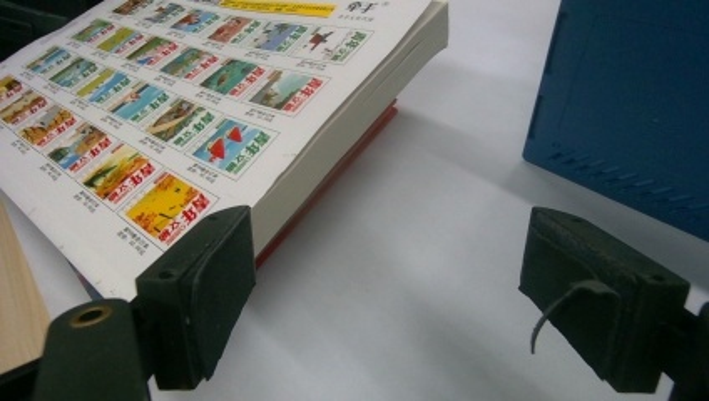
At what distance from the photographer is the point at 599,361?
0.070 meters

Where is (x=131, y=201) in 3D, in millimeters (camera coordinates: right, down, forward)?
(-100, 0, 163)

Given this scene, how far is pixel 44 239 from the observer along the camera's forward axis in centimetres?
21.9

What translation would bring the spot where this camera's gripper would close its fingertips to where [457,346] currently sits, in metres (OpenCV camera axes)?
(0.032, 0.048, 0.029)

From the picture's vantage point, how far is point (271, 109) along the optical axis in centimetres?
17.3

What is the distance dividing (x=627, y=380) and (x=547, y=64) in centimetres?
12.2

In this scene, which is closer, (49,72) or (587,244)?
(587,244)

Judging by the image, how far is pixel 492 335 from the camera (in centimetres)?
14.1

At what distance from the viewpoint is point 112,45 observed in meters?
0.247

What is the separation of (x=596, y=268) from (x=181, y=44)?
9.75 inches

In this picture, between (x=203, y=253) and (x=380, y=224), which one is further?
(x=380, y=224)

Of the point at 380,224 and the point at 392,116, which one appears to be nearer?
the point at 380,224

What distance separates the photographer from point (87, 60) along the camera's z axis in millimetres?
243

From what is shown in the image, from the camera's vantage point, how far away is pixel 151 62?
0.735 feet

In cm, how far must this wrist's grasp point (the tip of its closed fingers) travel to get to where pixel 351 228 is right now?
7.2

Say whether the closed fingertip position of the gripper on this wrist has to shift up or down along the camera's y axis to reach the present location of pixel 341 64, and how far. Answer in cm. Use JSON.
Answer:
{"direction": "up", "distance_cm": 7.6}

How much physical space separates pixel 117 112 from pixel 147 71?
0.114ft

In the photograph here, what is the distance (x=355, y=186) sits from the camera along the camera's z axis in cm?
19.9

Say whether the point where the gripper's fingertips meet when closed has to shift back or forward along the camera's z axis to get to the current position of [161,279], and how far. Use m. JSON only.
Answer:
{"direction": "back", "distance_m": 0.050}

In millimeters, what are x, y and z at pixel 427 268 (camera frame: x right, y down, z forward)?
(33, 30, 163)

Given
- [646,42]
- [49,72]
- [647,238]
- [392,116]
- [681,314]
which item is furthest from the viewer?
[49,72]

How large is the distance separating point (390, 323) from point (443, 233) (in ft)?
0.162

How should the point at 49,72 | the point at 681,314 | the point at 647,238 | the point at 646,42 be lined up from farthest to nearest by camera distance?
1. the point at 49,72
2. the point at 647,238
3. the point at 646,42
4. the point at 681,314

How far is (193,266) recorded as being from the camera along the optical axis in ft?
0.224

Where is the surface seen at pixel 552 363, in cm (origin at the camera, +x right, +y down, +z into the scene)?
(7.3, 5.9, 13.2)

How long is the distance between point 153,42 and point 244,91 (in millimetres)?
104

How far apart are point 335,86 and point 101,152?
4.98 inches
